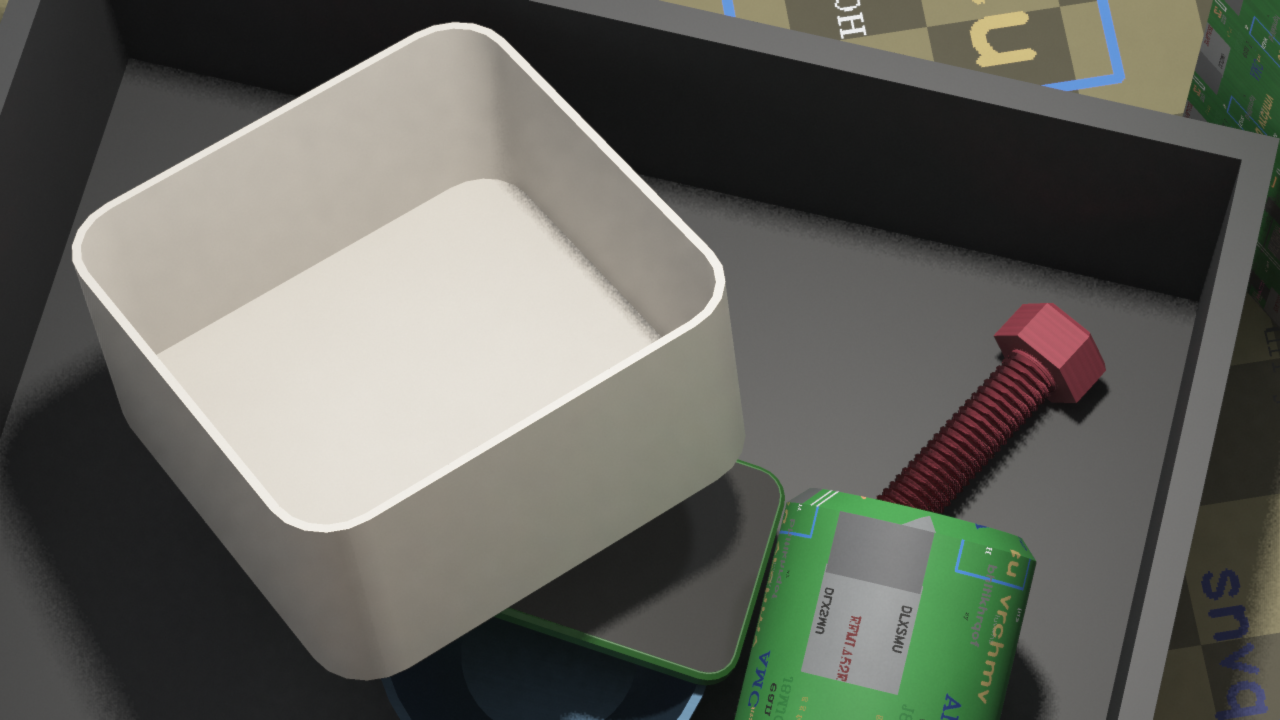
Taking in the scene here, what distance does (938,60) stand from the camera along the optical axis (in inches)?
52.39

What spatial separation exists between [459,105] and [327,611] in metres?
0.199

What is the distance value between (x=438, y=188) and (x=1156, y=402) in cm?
25.1

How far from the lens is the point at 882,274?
4.261 ft

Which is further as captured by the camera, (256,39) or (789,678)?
(256,39)

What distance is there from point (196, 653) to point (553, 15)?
24.1cm

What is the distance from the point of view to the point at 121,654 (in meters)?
1.256

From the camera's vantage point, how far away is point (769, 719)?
1.155 m

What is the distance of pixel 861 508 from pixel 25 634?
0.293m

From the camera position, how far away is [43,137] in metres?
1.252

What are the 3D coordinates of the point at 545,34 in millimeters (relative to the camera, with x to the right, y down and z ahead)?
(-30, -105, 1229)

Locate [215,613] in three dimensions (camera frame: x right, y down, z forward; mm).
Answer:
(-140, 84, 1260)

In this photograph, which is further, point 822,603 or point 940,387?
point 940,387

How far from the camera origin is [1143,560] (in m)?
1.235

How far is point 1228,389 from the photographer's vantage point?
1284 mm

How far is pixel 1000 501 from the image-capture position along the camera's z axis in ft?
4.161

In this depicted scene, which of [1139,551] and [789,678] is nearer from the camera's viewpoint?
[789,678]
